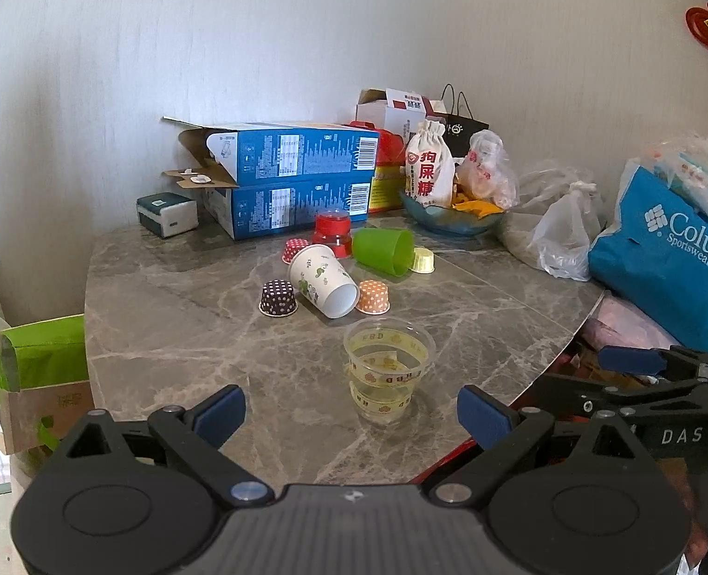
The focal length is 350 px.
Which is closest to the camera between point (84, 173) and point (448, 129)? Point (84, 173)
How far back from the lens is point (61, 376)? Use centimeters. About 35.7 cm
distance from camera to point (380, 412)? Use centimeters. About 28.8 cm
Report the depth value at point (357, 388). Use centimeters. About 28.7 cm
distance from camera to point (319, 334)? Use centimeters. About 40.2 cm
